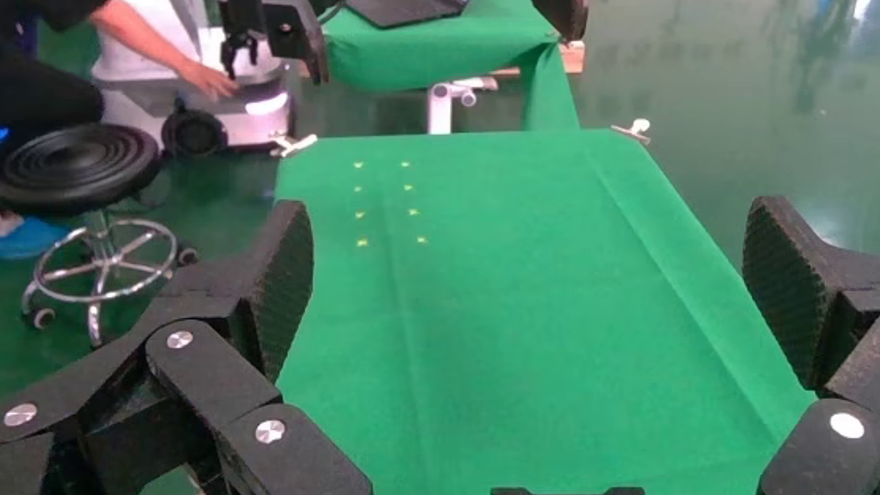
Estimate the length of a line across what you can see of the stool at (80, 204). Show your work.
Actual span ≈ 36.1 cm
Edge pixels: (55, 131), (113, 298)
Span in the image = √((113 − 55)² + (298 − 131)²) = 177 px
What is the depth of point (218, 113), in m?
1.915
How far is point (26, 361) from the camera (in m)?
1.317
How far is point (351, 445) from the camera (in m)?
0.609
